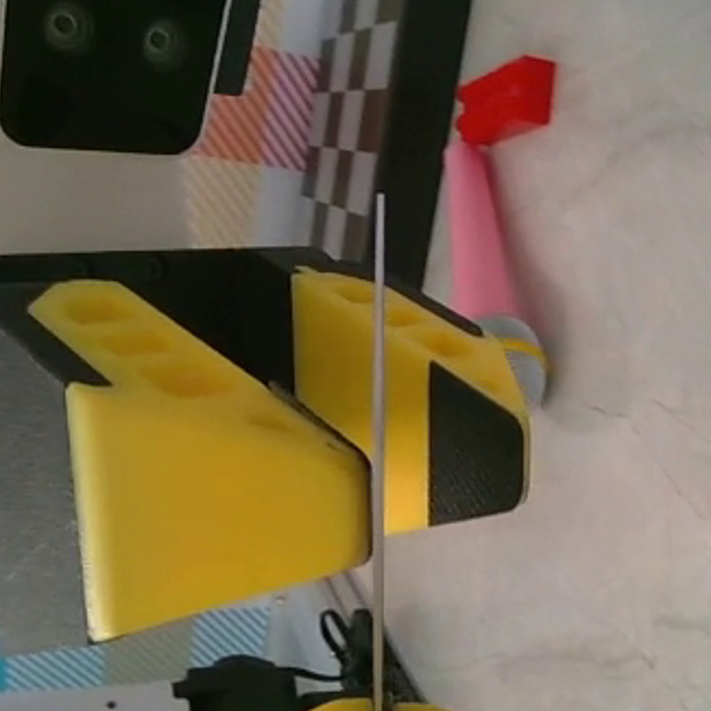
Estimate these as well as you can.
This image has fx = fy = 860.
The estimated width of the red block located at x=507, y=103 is 3.5 centimetres.
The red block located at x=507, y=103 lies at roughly 43.6 centimetres from the camera.
